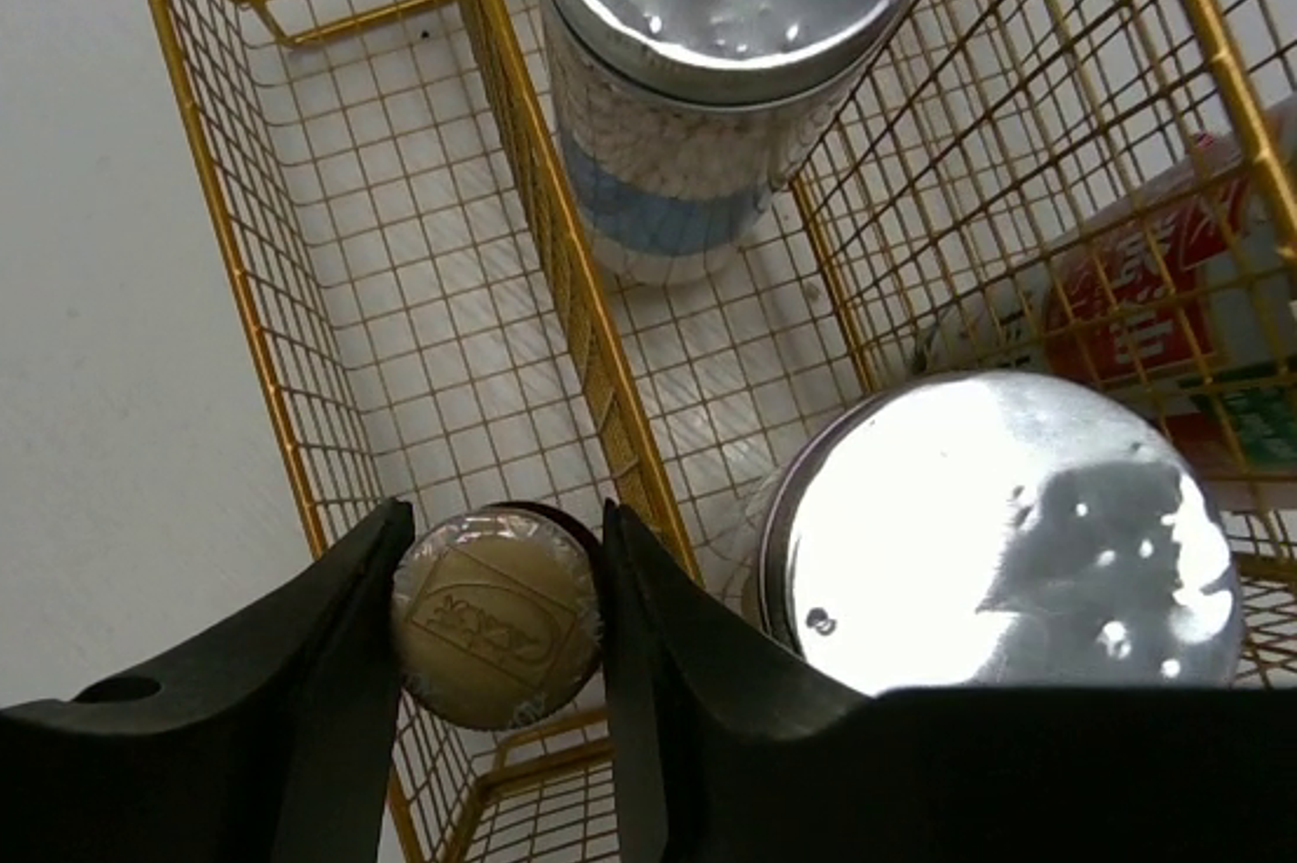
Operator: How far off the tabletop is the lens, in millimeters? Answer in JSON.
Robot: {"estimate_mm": 306}
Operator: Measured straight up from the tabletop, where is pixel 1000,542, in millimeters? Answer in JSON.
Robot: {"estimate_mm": 187}
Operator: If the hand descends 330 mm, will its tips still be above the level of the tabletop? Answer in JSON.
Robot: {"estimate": false}
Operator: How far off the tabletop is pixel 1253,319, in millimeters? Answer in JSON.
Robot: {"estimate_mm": 182}
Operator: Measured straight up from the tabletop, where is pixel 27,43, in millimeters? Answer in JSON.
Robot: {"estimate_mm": 0}
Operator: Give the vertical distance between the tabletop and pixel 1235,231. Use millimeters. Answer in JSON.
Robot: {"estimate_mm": 181}
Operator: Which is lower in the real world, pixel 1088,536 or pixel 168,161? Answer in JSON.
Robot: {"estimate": "pixel 168,161"}
